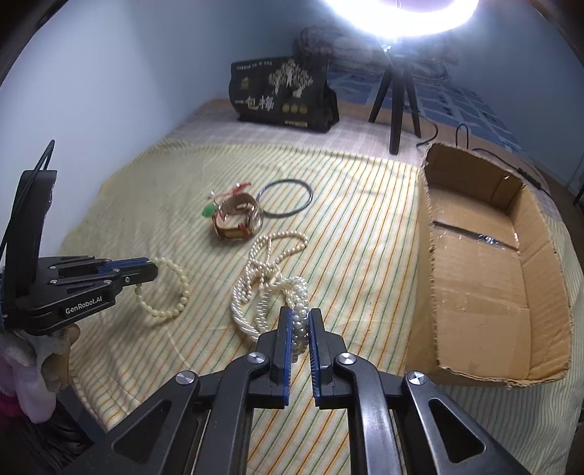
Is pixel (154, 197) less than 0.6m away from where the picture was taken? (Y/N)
Y

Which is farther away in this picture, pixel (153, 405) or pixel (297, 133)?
pixel (297, 133)

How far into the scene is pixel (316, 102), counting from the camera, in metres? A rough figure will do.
0.35m

